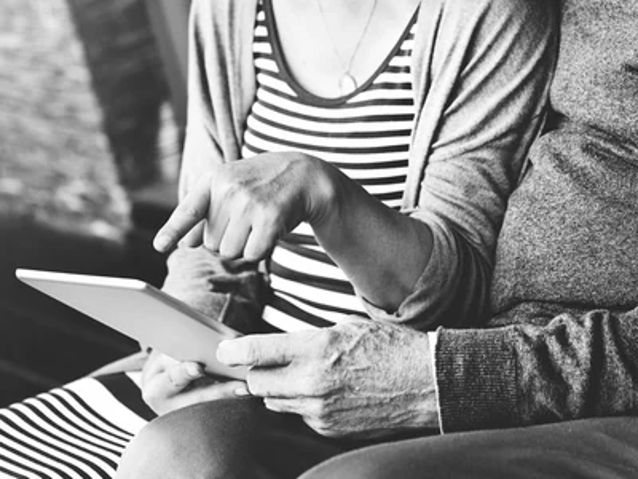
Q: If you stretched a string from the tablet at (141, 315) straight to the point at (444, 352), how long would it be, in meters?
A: 0.25
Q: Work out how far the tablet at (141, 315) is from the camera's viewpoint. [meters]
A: 1.24
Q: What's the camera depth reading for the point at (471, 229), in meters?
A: 1.38
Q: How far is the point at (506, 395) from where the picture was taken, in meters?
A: 1.20
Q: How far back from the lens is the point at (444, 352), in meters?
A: 1.21
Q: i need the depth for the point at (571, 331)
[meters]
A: 1.22
